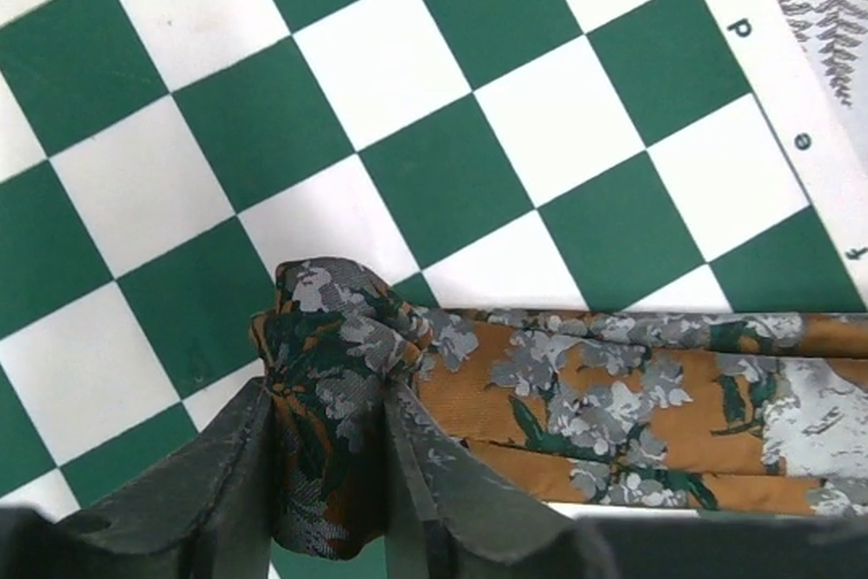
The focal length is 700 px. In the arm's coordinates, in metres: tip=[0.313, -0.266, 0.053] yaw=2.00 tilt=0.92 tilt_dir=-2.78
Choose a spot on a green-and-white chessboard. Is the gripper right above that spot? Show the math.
Green-and-white chessboard: at (20, 126)
Spot straight below the gripper: (329, 394)
Error right in the picture ≈ -0.081 m
Error up in the picture ≈ 0.069 m
Picture right, in the arm's axes = (cos(yaw), sin(yaw)) = (cos(2.00), sin(2.00)) = (-0.416, 0.909)
Picture up, in the arm's axes = (-sin(yaw), cos(yaw)) = (-0.909, -0.416)
Move = error right * picture right + error up * picture up = -0.081 * (-0.416, 0.909) + 0.069 * (-0.909, -0.416) = (-0.029, -0.102) m
Target = tip + move = (0.313, -0.266) + (-0.029, -0.102) = (0.284, -0.368) m
Length of the move = sqrt((-0.029)^2 + (-0.102)^2) = 0.106 m
Lined up (within 0.02 m)? 0.106 >= 0.02, so no
